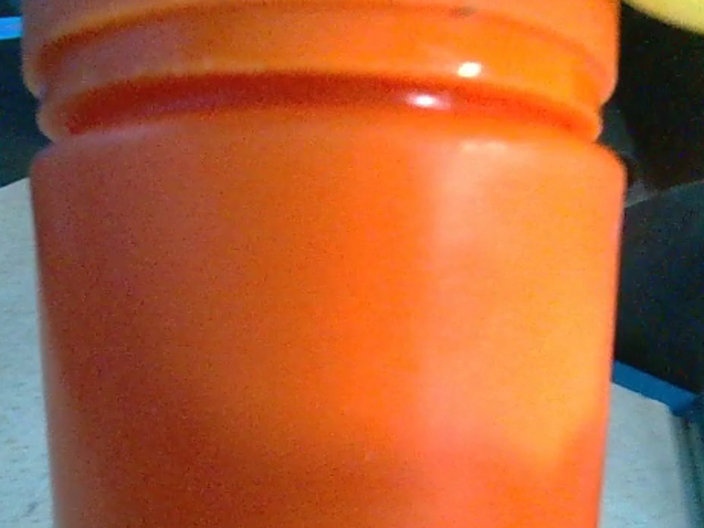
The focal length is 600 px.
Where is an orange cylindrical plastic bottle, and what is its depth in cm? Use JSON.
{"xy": [327, 208], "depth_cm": 4.2}
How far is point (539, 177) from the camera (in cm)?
4.5
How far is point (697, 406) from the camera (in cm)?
61.9
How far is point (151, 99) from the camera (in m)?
0.05
